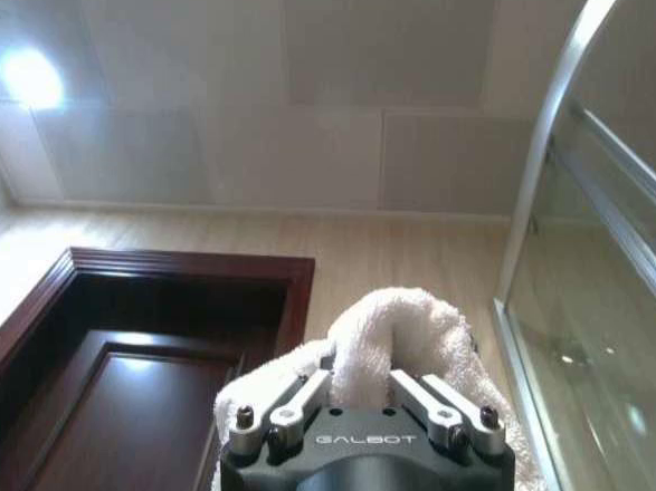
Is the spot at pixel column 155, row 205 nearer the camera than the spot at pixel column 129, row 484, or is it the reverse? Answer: the spot at pixel column 129, row 484
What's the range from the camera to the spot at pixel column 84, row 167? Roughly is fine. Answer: approximately 1.4 meters
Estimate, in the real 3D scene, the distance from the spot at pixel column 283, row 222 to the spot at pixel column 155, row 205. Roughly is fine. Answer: approximately 0.5 meters
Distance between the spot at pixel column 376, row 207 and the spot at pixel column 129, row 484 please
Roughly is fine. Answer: approximately 1.0 meters
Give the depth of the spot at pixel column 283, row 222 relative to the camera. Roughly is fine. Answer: approximately 1.3 meters
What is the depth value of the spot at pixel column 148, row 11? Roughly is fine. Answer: approximately 1.1 meters
